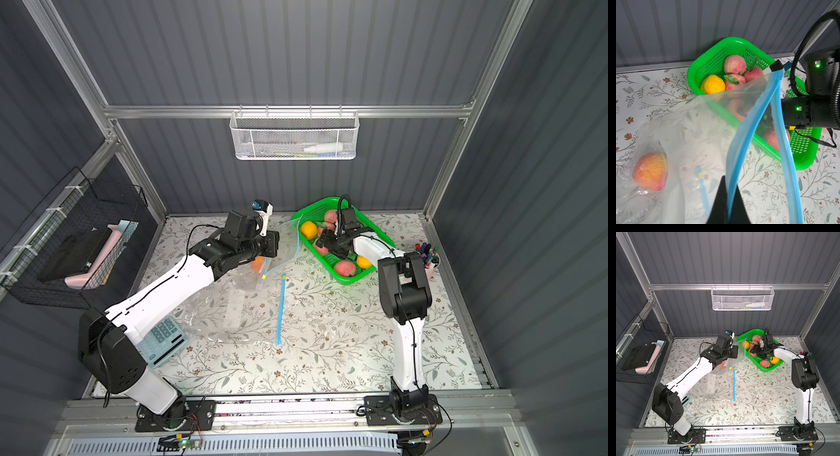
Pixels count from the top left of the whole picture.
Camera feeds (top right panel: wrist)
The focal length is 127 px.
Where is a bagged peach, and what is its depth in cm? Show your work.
Position in the image: (650, 170)
Edge pixels: (634, 165), (667, 175)
Size in the image = √((667 − 634)² + (175 − 165)²) = 34 px
True size ≈ 6.8 cm
Depth = focal length × true size ÷ size in the image = 127 × 6.8 ÷ 34 = 25.4 cm
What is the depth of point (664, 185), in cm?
26.7
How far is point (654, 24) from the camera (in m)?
0.32
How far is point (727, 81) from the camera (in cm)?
36.5
